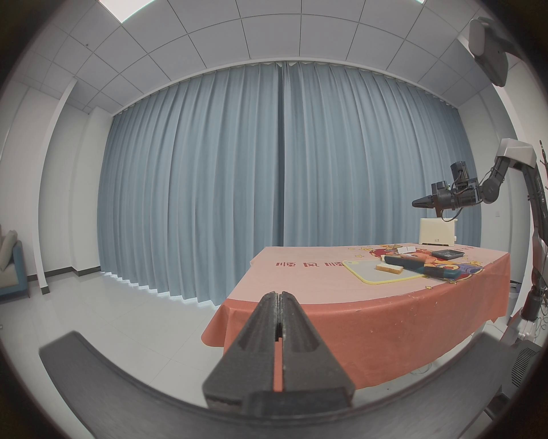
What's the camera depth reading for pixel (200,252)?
1.35 metres
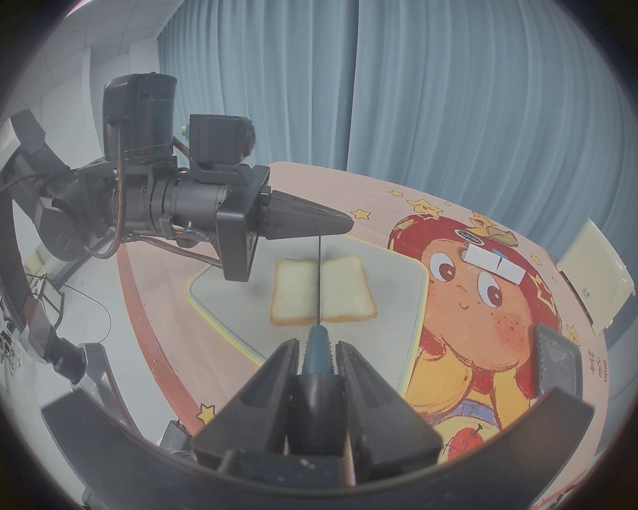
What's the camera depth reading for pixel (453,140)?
0.58 metres
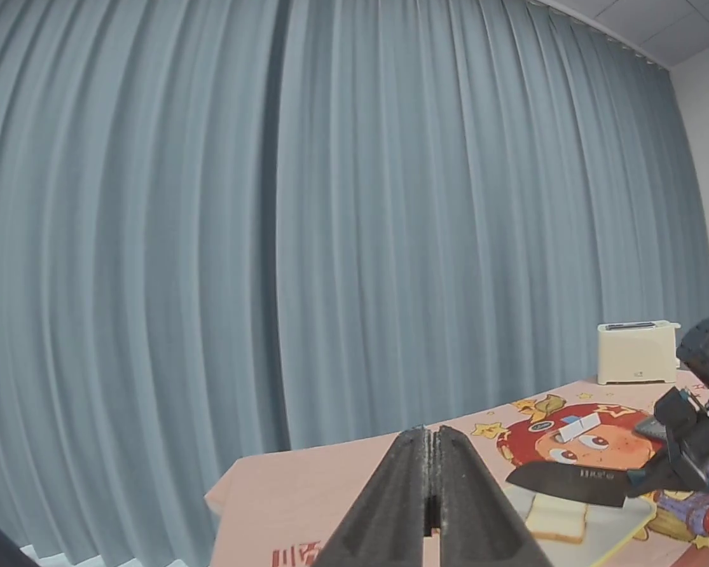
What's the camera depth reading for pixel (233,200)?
1.11 metres
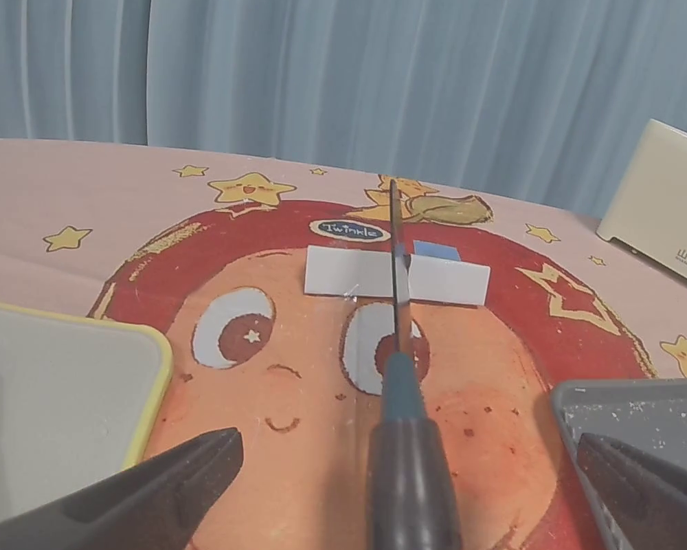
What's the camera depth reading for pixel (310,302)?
0.22 metres
